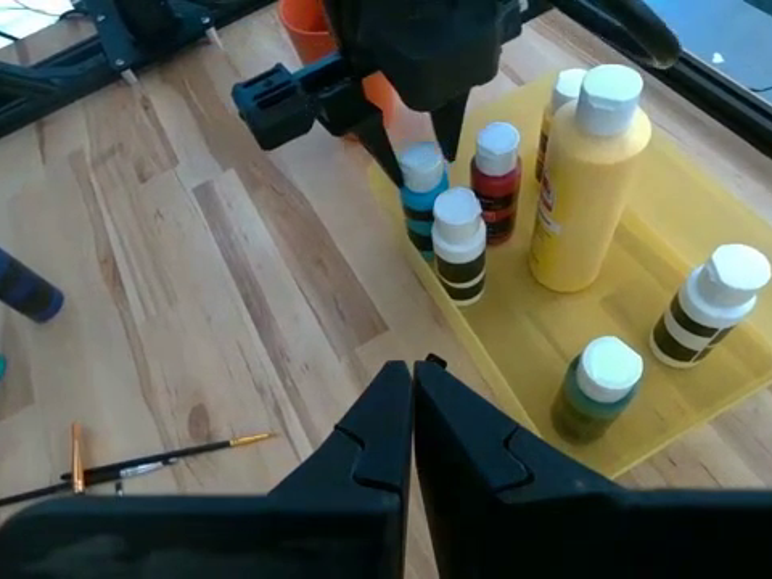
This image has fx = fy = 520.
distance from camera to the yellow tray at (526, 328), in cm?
The depth is 36.6 cm.
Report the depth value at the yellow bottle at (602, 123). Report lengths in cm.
Approximately 25.0 cm.
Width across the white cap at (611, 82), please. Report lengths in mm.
It measures about 25 mm.
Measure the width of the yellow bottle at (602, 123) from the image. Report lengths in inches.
Probably around 1.8 in.
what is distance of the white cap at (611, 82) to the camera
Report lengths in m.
0.243 m, roughly.
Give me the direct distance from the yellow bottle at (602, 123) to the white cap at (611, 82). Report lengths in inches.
My estimate is 0.7 in.
